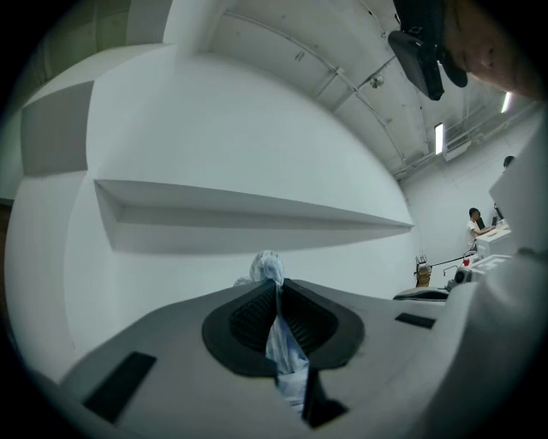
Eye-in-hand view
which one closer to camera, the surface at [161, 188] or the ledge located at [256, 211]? the surface at [161, 188]
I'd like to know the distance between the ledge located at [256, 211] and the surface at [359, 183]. about 28.7 in
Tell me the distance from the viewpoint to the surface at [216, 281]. about 13.6 in
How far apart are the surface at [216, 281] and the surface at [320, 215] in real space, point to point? about 19.4 in
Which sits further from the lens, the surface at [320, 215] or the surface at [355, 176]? the surface at [355, 176]
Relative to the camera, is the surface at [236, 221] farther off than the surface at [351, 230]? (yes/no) no
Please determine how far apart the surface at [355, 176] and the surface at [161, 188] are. about 38.9 in
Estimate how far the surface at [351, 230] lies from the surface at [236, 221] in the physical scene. about 29.2 in
